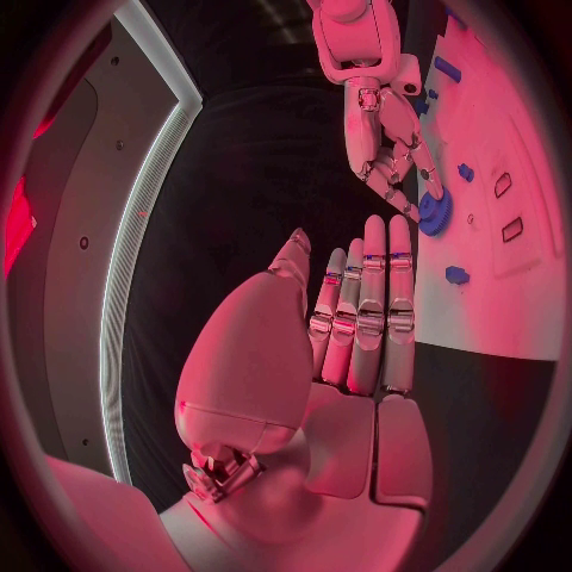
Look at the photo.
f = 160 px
Check whether the distance from the camera to the spot at column 255, row 111 exceeds 60 inches. no
Straight-line distance, the spot at column 209, row 210 to the spot at column 303, row 171? Tell me briefly. About 20.9 inches apart.
what is distance of the spot at column 317, row 238 to the camera
Tell me briefly. I'd estimate 24.1 inches.
Report the depth value at the spot at column 303, row 171. Tell me briefly. It's 26.4 inches away.
Estimate the camera's range to the spot at column 165, row 142. Tell me briefly. Somewhere near 38.3 inches.
I'd like to know the distance between the spot at column 427, row 354 and the spot at column 317, row 238. Tell me briefly. It's about 19.7 inches.
